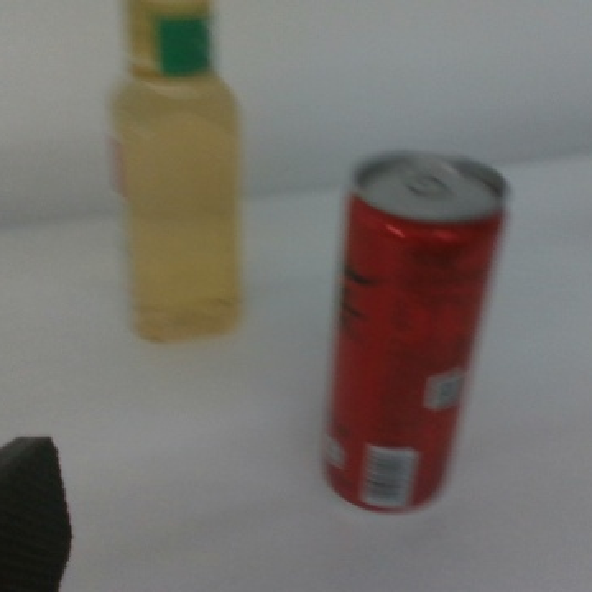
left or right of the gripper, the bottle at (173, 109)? Left.
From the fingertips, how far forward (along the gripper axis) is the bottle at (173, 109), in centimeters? 25 cm.
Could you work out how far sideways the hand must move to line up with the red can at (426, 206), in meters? 0.03 m to the right.
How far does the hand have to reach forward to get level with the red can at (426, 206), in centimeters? 14 cm.
